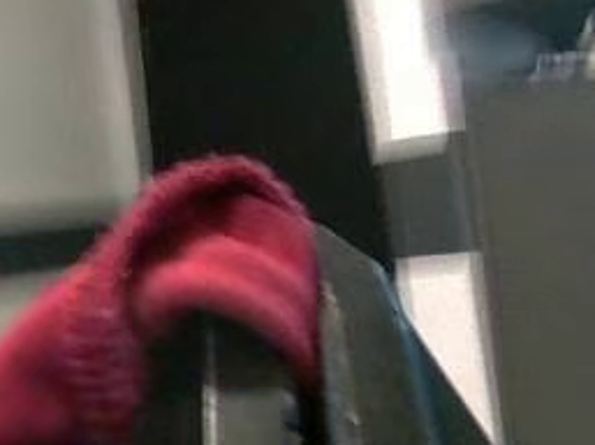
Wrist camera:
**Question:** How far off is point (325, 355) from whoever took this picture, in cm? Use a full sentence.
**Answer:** The camera sees point (325, 355) at a depth of 8.1 cm.

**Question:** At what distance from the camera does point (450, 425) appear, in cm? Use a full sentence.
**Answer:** The distance from the camera to point (450, 425) comes out to 7.9 cm.

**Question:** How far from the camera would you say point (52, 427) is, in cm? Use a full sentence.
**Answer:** Along the camera's viewing axis, point (52, 427) is 9.0 cm out.

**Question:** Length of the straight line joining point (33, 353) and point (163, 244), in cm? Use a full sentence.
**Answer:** The 3D distance between point (33, 353) and point (163, 244) comes to 1.6 cm.

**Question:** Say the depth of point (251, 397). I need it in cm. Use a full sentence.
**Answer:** From the lens, point (251, 397) is about 7.7 cm away.

